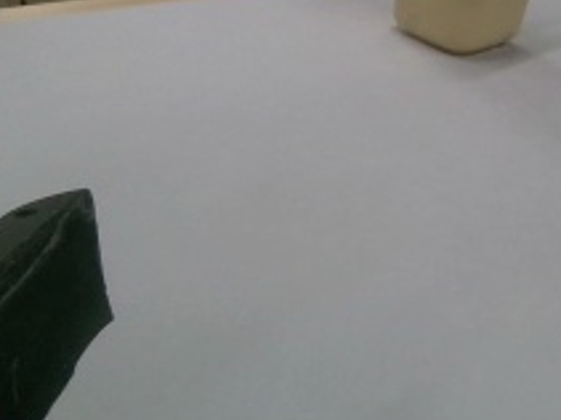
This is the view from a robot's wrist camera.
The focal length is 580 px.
Find the distance between the point at (x=126, y=112) and the camera. Answer in a sentence. The distance between the camera and the point at (x=126, y=112) comes out to 32.0 cm.
Does the point at (x=368, y=118) or the point at (x=453, y=269) sit farther from the camera? Use a full sentence. As for the point at (x=368, y=118) and the point at (x=453, y=269), the farther away is the point at (x=368, y=118).
delta depth the point at (x=49, y=163) vs the point at (x=416, y=264)? Use a full sentence. Seen from the camera, the point at (x=49, y=163) lies further off than the point at (x=416, y=264) by about 4.4 cm.
In three-dimensional space, how far apart are the point at (x=187, y=112) and the point at (x=49, y=163)? Use a full sentence. Going straight from the point at (x=187, y=112) to the point at (x=49, y=163) covers 7.9 cm.
